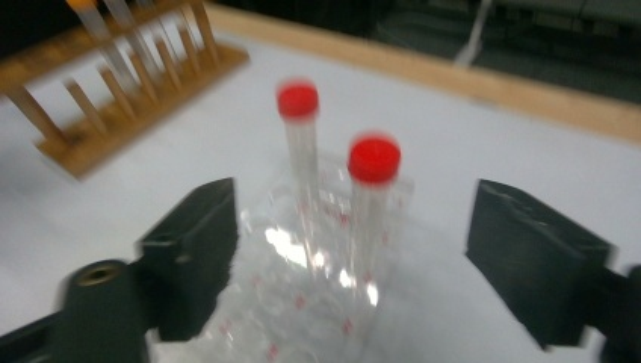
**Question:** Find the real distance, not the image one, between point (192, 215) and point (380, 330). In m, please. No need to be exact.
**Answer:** 0.17

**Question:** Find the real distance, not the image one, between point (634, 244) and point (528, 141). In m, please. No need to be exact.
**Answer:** 0.11

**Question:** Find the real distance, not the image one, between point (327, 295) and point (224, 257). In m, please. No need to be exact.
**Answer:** 0.15

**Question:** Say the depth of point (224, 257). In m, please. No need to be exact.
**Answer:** 0.08

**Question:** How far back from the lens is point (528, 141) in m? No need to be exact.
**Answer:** 0.31

